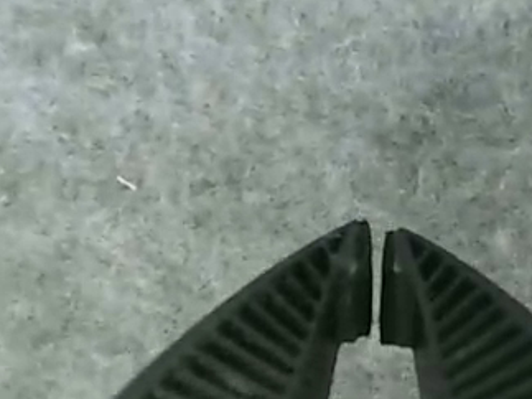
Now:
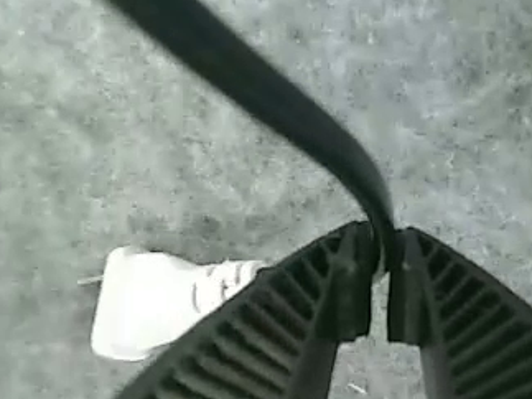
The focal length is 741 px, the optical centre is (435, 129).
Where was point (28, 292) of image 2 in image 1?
out of view
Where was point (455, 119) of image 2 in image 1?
out of view
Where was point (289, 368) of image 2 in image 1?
on the gripper
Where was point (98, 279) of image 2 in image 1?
out of view
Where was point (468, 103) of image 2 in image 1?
out of view
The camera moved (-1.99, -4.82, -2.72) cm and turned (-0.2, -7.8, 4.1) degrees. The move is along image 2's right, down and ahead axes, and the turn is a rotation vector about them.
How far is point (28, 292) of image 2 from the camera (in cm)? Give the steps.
Match in image 1: out of view, so can't triangulate
Depth by eye ≈ 17.7 cm
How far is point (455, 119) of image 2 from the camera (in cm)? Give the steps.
Match in image 1: out of view, so can't triangulate
Depth by eye ≈ 17.0 cm
